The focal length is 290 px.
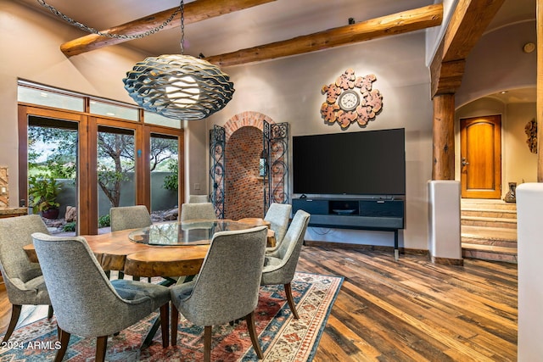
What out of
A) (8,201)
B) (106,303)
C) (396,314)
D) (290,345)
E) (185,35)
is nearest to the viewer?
(106,303)

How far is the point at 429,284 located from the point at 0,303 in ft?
14.4

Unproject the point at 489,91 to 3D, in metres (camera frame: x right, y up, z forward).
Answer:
(3.26, 1.33, 4.32)

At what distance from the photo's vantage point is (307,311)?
2.56 meters

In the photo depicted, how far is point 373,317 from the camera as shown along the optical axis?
2.46 metres

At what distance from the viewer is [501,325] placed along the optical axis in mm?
2312

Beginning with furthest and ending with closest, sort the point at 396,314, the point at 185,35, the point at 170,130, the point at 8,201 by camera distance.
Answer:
1. the point at 170,130
2. the point at 185,35
3. the point at 8,201
4. the point at 396,314

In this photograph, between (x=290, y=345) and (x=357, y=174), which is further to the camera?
(x=357, y=174)

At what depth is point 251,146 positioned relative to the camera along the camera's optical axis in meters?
6.52

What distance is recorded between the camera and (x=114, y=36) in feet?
12.0

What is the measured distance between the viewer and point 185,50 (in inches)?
199

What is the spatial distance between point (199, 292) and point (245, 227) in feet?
3.97

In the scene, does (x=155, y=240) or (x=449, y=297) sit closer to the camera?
(x=155, y=240)

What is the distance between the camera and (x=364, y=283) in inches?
128

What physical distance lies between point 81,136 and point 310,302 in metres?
3.93

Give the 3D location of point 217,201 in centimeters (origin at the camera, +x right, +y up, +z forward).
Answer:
(-111, -42, 593)

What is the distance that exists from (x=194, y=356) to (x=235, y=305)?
0.57 metres

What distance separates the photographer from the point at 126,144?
193 inches

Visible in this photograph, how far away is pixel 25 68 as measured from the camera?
3580mm

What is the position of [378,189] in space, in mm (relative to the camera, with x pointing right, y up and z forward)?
(1668, -132, 4488)

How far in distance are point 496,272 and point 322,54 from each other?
4.11 meters

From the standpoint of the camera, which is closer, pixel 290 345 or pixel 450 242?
pixel 290 345

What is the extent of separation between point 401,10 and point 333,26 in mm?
917
